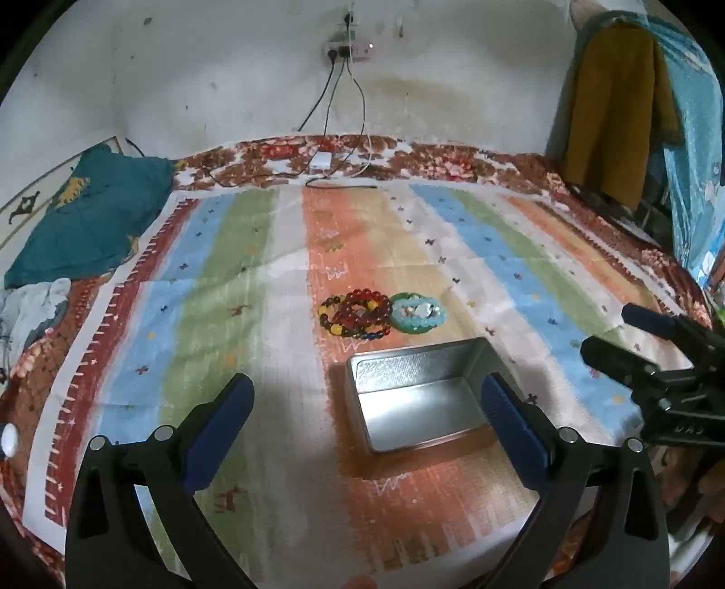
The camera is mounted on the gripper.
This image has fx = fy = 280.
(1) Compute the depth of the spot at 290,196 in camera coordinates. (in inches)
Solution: 25.2 in
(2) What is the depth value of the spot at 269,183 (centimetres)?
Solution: 71.4 cm
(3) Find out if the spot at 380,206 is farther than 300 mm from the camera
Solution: yes
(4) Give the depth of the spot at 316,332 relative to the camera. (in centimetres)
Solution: 33.1 cm
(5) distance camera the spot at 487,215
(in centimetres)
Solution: 67.8 cm
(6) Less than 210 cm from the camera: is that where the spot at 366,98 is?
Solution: yes
